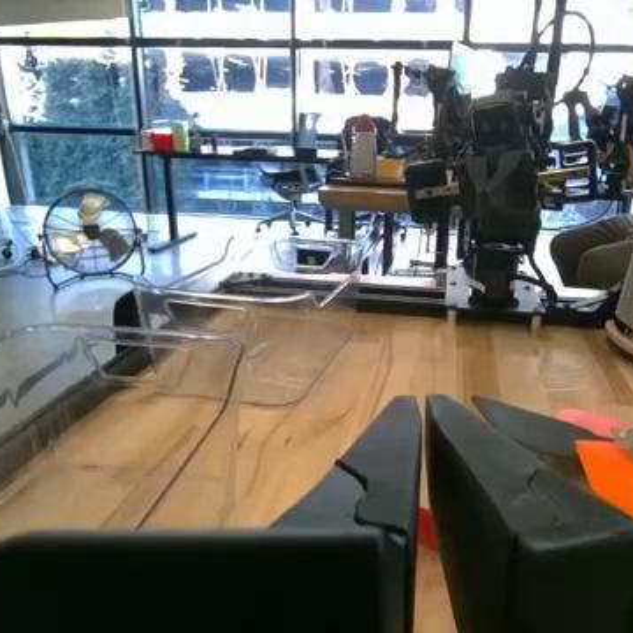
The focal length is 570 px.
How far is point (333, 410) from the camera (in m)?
0.52
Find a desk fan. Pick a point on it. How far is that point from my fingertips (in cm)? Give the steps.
Where the fingertips would meet: at (424, 422), depth ≈ 11.0 cm
Desk fan: at (92, 236), depth ≈ 398.2 cm
Ahead = object depth - fingertip depth = 398.2 - 11.0 = 387.2 cm
Right of the fingertips ≈ -197.1 cm
Down from the fingertips ≈ -62.4 cm
Total distance = √(ahead² + right² + down²) = √(387.2² + (-197.1)² + (-62.4)²) = 438.9 cm
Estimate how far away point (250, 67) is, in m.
4.18
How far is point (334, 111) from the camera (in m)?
4.21
